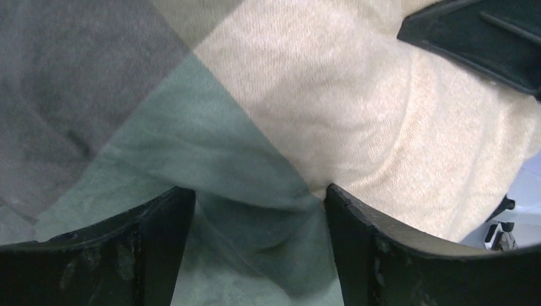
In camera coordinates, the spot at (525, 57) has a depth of 141 mm.
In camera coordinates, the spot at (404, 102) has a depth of 143 mm.
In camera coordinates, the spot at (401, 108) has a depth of 142 mm.
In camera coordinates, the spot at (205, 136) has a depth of 129 mm.
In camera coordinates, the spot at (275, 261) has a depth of 154 mm.
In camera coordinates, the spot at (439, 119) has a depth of 148 mm.
